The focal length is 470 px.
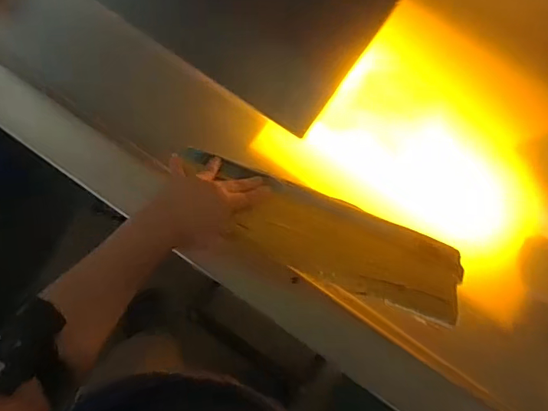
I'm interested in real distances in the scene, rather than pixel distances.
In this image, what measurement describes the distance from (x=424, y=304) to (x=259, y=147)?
1.661 ft

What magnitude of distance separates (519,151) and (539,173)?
7.7cm

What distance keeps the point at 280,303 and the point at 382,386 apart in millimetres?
195

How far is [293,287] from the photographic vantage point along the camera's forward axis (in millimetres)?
744

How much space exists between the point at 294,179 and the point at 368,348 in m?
0.423

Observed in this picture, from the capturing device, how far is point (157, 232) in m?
0.522

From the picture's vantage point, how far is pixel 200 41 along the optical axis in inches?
40.34

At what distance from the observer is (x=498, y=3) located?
1135mm

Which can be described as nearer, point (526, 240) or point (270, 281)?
point (270, 281)

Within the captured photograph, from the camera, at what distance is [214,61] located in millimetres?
1051

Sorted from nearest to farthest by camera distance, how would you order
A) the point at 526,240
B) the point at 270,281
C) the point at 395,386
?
the point at 395,386 < the point at 270,281 < the point at 526,240

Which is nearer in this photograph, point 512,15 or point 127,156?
point 127,156

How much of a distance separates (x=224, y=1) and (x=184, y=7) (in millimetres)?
88

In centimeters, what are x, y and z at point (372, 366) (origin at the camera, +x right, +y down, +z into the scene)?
(14.8, 24.0, 69.5)

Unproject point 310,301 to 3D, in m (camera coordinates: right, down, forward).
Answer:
(0.057, 0.151, 0.731)

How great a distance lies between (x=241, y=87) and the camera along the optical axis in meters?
1.065

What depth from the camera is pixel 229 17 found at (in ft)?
3.289

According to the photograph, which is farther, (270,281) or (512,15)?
(512,15)

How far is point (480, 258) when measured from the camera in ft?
3.253

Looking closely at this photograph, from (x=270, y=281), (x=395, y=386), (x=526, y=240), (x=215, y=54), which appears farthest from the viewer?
(x=215, y=54)

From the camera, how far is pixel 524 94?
108.5 cm

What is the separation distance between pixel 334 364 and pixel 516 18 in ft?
3.043

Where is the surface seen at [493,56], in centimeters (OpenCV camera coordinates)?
(53.6, -36.3, 113.4)
